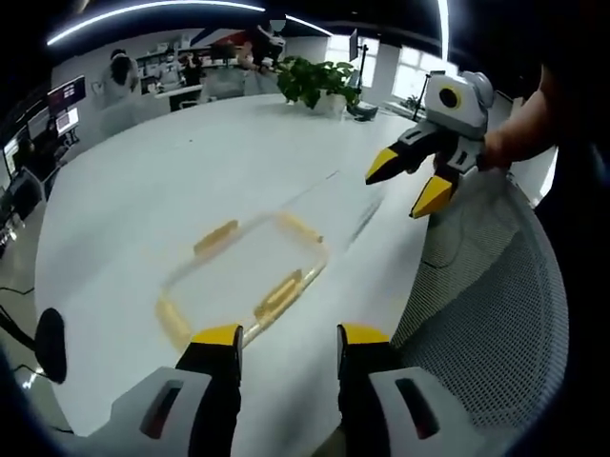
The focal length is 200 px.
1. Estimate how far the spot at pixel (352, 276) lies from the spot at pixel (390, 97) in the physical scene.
About 539.9 cm, straight-line.
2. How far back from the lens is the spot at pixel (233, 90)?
About 199.2 cm from the camera.
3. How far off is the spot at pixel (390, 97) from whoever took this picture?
It's about 384.9 cm away.
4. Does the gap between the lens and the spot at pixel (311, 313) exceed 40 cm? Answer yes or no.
no
